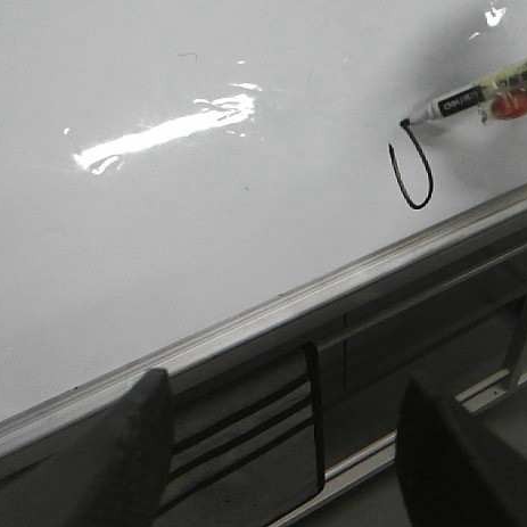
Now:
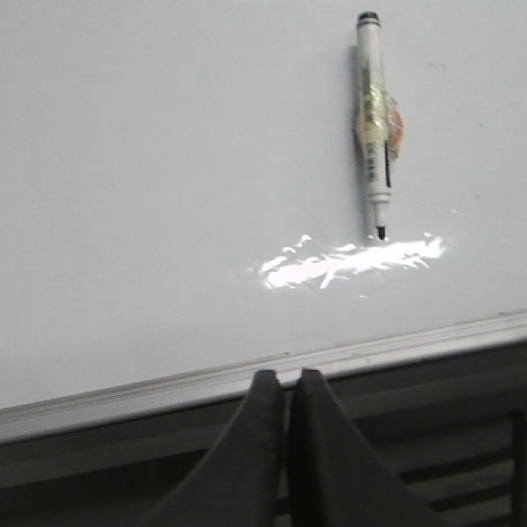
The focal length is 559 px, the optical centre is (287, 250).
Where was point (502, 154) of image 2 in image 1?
[265, 139]
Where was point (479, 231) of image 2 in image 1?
[252, 222]
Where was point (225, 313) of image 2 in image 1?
out of view
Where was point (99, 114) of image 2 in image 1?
out of view
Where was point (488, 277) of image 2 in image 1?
[266, 263]
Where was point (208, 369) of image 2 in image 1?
out of view
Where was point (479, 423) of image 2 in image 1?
[277, 365]
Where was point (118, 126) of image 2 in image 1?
out of view
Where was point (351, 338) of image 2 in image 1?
[140, 354]
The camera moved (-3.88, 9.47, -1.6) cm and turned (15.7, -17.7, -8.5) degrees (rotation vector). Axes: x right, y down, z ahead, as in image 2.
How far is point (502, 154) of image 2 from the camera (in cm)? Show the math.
Same point in image 1: (265, 139)
Lens distortion: small
Without the rotation = (265, 139) rotated by (-15.7, 17.7, 8.5) degrees = (447, 304)
Parallax in y = 304 - 154 = 150 px
Pixels from centre = 304 - 250 = 54 px
Depth = (focal length · move down - pixels from centre · move ahead) / parallax = (559 · 9.47 - 54 · (-1.6)) / 150 = (5293.73 - (-86.4)) / 150 = 5380.13 / 150 = 35.9 cm
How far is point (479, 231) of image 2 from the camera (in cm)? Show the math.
Same point in image 1: (252, 222)
Lens distortion: small
Without the rotation = (252, 222) rotated by (-15.7, 17.7, 8.5) degrees = (422, 388)
Parallax in y = 388 - 231 = 157 px
Pixels from centre = 388 - 250 = 138 px
Depth = (focal length · move down - pixels from centre · move ahead) / parallax = (559 · 9.47 - 138 · (-1.6)) / 157 = (5293.73 - (-220.8)) / 157 = 5514.53 / 157 = 35.1 cm
